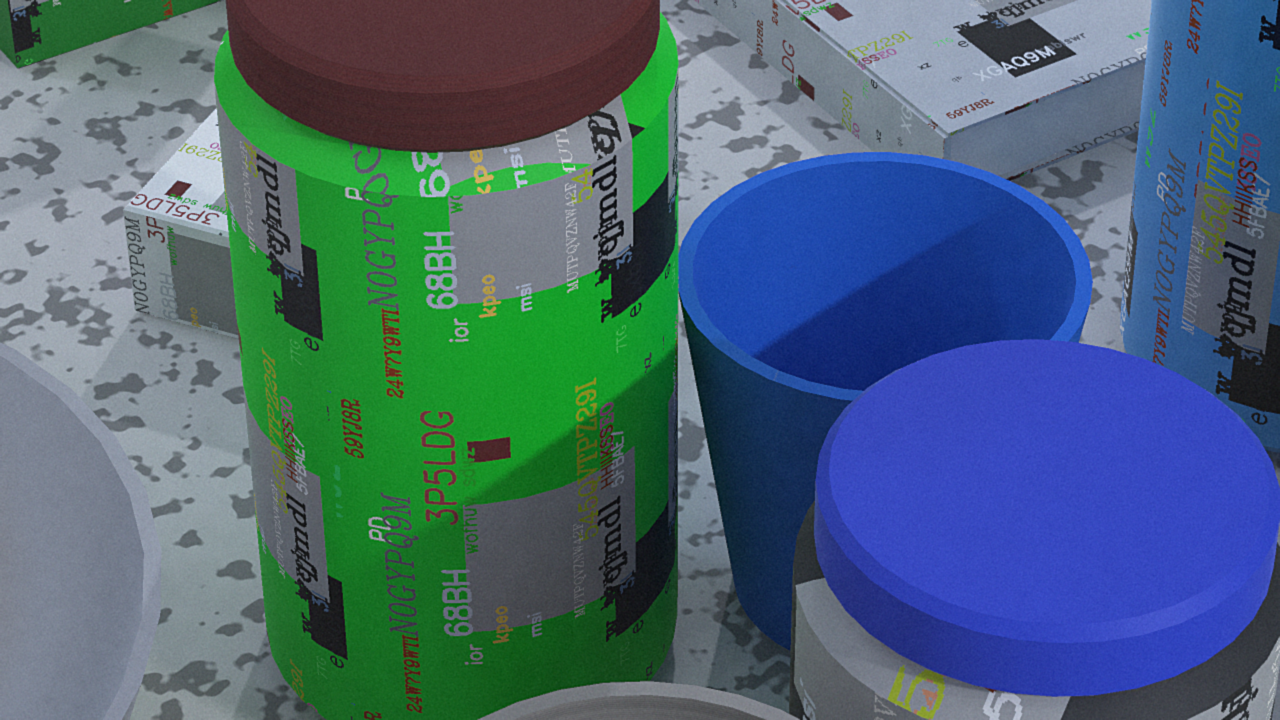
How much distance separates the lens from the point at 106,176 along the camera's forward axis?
808mm

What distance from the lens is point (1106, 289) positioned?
77.3 cm

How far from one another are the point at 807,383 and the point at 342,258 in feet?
0.298

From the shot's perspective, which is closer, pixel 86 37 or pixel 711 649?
pixel 711 649

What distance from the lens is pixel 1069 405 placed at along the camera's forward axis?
0.574 metres

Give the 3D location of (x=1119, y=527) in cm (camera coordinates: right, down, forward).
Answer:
(7.4, 2.6, 55.1)

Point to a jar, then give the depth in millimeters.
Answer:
[1037, 546], 547 millimeters

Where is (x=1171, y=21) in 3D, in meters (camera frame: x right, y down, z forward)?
(0.102, -0.065, 0.689)

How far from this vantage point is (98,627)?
632mm

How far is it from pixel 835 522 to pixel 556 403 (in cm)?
7.3

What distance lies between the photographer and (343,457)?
2.023 feet

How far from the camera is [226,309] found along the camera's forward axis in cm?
75.6

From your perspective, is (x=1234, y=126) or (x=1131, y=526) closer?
(x=1131, y=526)

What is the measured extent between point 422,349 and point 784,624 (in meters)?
0.118

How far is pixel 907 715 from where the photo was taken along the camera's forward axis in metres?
0.549

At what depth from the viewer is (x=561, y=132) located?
1.909 ft

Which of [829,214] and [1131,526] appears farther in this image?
[829,214]

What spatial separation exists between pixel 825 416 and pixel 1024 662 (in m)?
0.103
